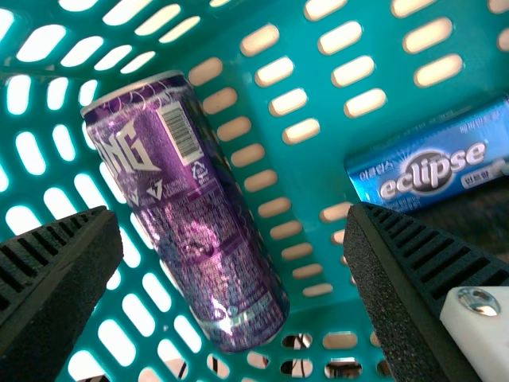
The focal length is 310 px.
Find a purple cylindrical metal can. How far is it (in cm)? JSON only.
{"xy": [188, 212], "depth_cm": 14.7}
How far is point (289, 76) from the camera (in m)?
0.167
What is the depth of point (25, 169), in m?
0.136
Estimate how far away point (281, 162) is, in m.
0.186
